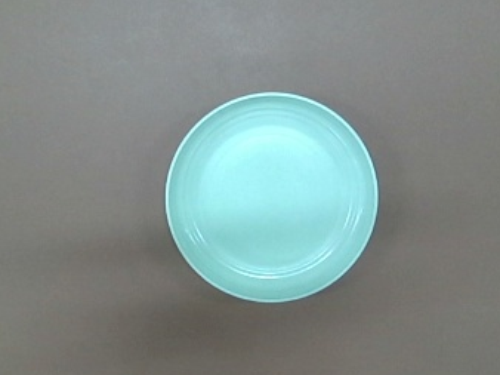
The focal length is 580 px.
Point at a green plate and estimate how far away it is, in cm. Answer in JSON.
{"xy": [272, 196], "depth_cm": 55.3}
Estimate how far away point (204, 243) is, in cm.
55.2
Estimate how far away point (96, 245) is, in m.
0.564
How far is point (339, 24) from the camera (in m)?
0.532
